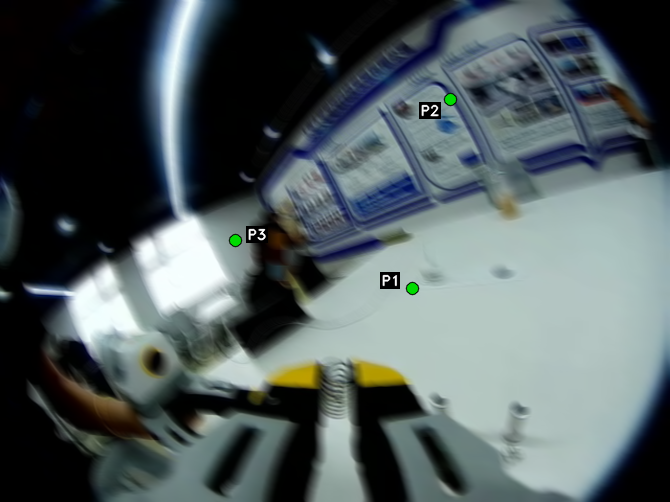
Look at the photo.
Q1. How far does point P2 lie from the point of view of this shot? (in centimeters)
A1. Approximately 142 cm.

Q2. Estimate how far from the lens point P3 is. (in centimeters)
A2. Approximately 449 cm.

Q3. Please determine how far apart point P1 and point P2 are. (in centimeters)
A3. Approximately 196 cm.

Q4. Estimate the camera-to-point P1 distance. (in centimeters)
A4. Approximately 53 cm.

